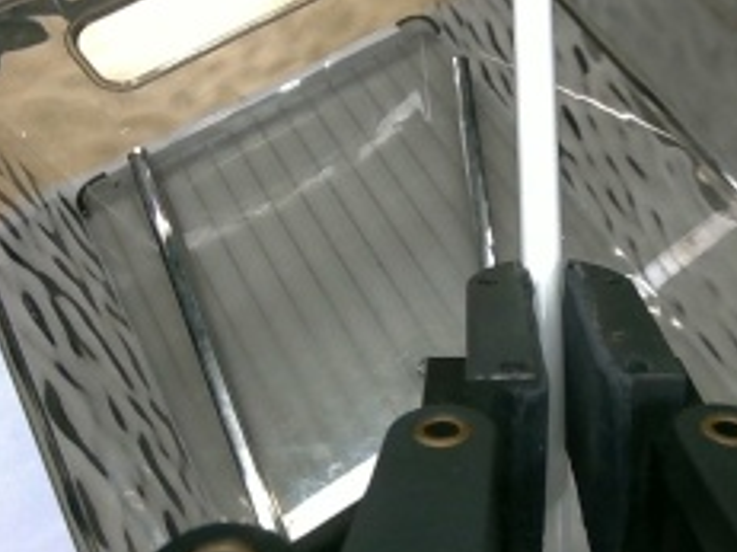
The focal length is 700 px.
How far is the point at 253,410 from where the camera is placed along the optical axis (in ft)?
0.723

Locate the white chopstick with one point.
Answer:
(534, 81)

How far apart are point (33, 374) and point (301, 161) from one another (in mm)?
123

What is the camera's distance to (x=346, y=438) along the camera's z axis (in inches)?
8.32

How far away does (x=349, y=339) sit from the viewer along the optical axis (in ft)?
0.736

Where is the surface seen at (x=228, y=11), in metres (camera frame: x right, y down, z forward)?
(-0.045, -0.088, 0.239)

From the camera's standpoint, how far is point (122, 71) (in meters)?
0.240

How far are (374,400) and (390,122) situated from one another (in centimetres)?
10.3

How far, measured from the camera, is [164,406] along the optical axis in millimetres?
225

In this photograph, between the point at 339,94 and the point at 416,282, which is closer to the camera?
the point at 416,282

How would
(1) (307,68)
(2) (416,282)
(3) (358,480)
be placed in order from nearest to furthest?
(3) (358,480)
(2) (416,282)
(1) (307,68)

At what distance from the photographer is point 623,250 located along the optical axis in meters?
0.216

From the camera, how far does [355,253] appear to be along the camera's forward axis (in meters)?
0.237

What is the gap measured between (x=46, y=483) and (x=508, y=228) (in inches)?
6.37

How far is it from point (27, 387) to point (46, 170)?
0.118m

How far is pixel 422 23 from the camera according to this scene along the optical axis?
0.269m

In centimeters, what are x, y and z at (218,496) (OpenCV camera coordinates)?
(-4.2, 6.4, 21.1)

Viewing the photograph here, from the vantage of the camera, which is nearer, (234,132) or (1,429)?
(1,429)
